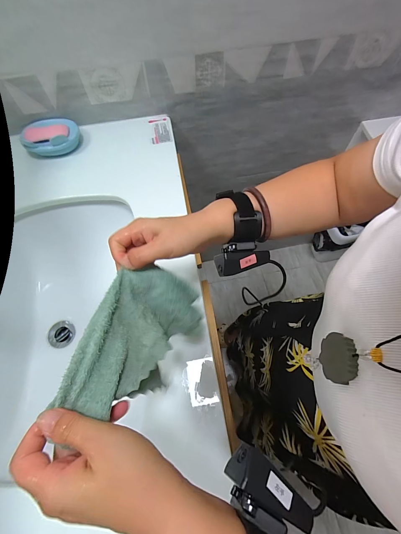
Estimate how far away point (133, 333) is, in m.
0.24
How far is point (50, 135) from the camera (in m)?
0.55
